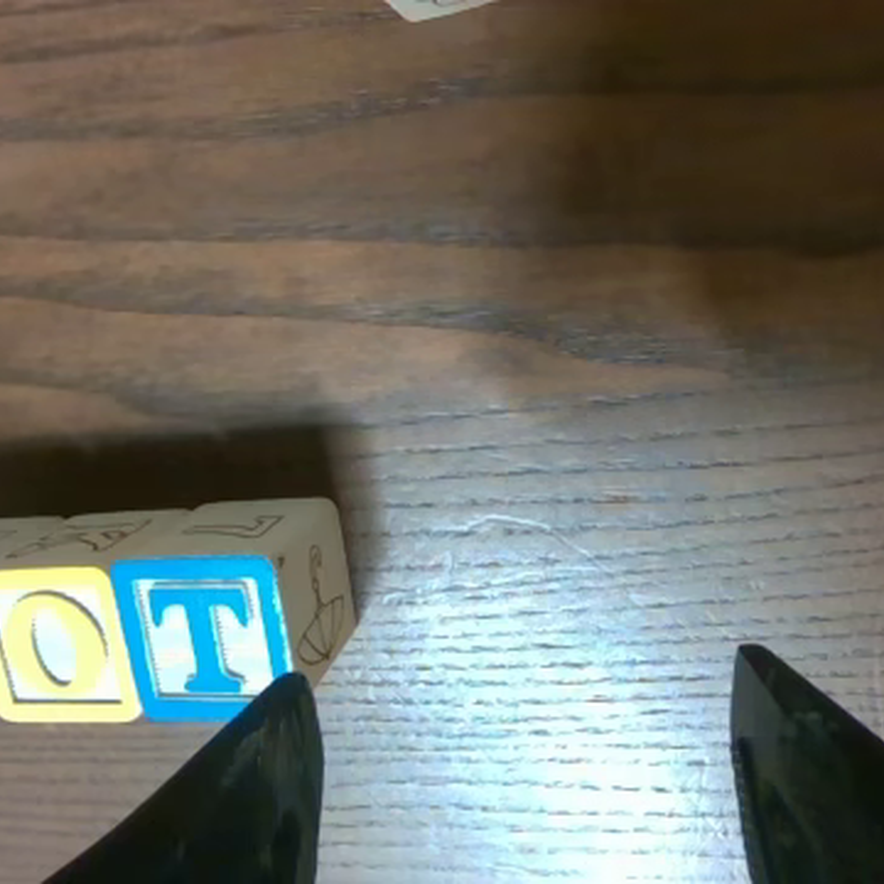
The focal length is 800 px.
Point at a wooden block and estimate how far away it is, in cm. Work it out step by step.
Location: (232, 588)
Opposite edges: (127, 633), (347, 581)
Span in pixels = √((347 - 127)² + (633 - 581)²) = 226 px
True span ≈ 3.9 cm
Distance = focal length · true span / span in pixels = 800 · 3.9 / 226 = 13.8 cm
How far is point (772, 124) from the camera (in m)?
0.13
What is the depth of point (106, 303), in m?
0.15
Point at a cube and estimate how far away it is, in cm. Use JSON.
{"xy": [42, 597], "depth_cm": 13.7}
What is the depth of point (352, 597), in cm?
16.1
